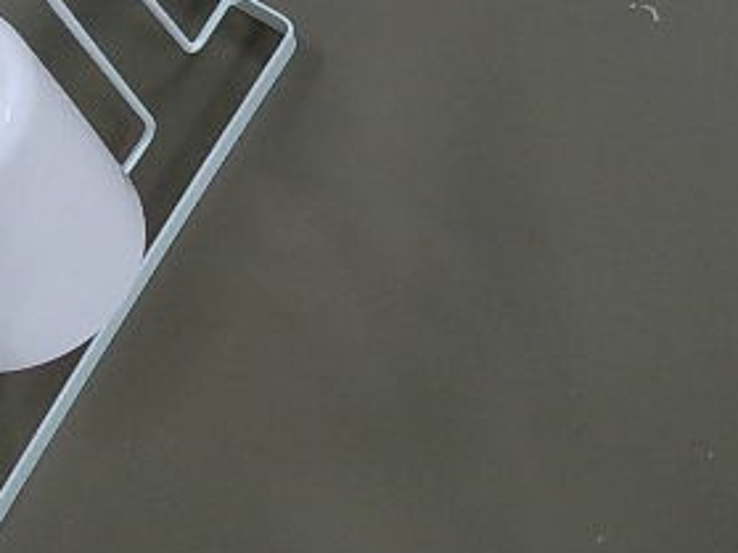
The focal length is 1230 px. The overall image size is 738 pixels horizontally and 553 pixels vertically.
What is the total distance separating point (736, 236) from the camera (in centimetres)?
42.0

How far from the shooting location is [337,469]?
0.41m

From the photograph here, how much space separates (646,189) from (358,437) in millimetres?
131

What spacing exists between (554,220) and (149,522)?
6.66 inches

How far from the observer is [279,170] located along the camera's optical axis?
42.8 cm

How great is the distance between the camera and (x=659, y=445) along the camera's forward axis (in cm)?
40.6

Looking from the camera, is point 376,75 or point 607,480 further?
point 376,75

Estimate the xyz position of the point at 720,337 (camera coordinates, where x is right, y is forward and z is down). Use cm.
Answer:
(11.8, 41.3, 2.0)

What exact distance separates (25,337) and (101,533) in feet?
0.37

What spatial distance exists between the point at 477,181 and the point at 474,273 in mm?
33

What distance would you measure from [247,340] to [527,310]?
0.10m

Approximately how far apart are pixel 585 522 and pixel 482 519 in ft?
0.11

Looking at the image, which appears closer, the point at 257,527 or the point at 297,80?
the point at 257,527

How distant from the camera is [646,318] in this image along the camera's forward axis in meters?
0.41

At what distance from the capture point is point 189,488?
16.01 inches

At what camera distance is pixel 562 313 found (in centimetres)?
41.6

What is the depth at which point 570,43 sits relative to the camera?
43.6 cm

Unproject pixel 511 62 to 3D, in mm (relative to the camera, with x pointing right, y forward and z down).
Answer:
(51, 435, -76)

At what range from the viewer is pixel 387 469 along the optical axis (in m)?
0.41

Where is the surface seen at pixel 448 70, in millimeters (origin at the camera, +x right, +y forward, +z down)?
(28, 435, -73)
